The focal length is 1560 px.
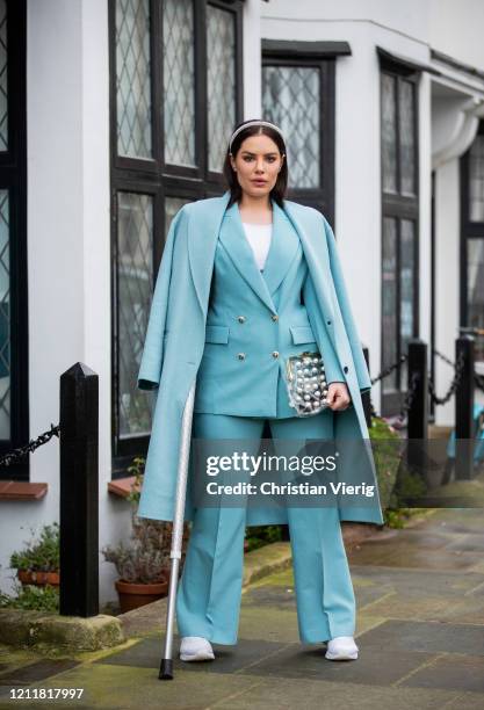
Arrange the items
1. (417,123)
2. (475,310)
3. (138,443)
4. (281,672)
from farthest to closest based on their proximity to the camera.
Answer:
(475,310) > (417,123) > (138,443) > (281,672)

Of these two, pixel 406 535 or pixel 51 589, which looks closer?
pixel 51 589

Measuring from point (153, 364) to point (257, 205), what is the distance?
0.70 metres

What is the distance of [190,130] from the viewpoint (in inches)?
343

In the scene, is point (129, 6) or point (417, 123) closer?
point (129, 6)

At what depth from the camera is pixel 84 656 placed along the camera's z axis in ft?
19.1

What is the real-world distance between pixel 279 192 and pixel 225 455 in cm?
99

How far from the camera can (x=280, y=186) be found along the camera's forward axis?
571cm

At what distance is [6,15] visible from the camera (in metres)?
7.60

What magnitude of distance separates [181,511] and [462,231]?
10.1m

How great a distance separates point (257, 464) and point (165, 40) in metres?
3.58

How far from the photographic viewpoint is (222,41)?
9070 millimetres

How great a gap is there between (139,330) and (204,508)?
2754 mm

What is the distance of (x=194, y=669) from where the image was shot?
18.0 ft

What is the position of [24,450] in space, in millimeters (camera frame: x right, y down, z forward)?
(-863, 381, 6191)

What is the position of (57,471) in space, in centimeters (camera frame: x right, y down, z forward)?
(-89, 56, 748)

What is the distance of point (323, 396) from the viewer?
552 centimetres

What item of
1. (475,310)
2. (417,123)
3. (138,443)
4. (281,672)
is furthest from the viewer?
(475,310)

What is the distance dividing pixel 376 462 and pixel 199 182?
1.86m

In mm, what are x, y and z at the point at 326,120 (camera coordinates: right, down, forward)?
(658, -1824, 12086)

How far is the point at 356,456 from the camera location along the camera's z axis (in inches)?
223

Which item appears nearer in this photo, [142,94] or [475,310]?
[142,94]

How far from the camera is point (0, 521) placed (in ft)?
25.1
